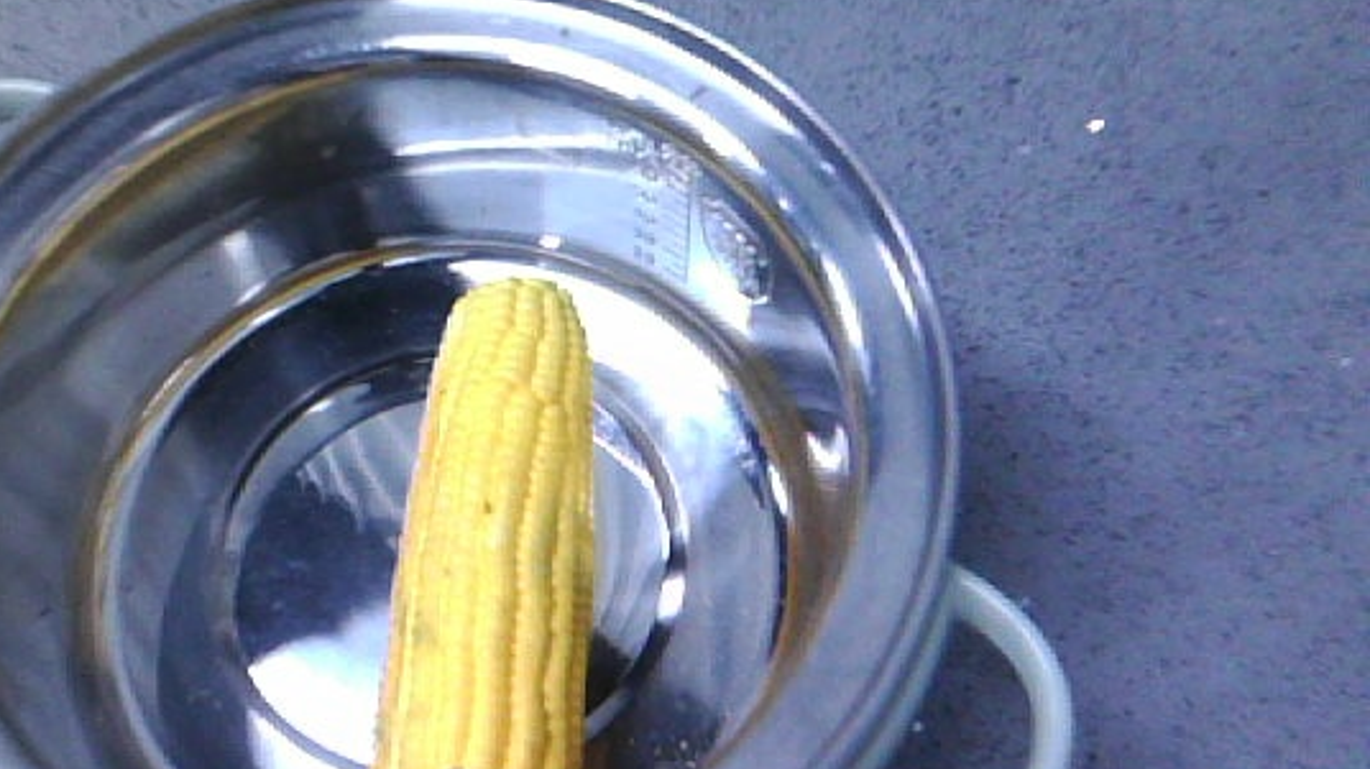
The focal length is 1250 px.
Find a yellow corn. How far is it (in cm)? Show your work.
Position in the image: (486, 558)
Endpoints: (393, 568), (595, 582)
Size in pixels = √((595 - 393)² + (582 - 568)²) = 202 px
Actual size ≈ 4.6 cm
Depth = focal length · actual size / size in pixels = 1250 · 4.6 / 202 = 28.5 cm
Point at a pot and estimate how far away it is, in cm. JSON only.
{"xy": [872, 302], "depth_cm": 26.6}
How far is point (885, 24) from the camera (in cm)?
46.4
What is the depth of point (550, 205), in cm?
33.8
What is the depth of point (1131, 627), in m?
0.371
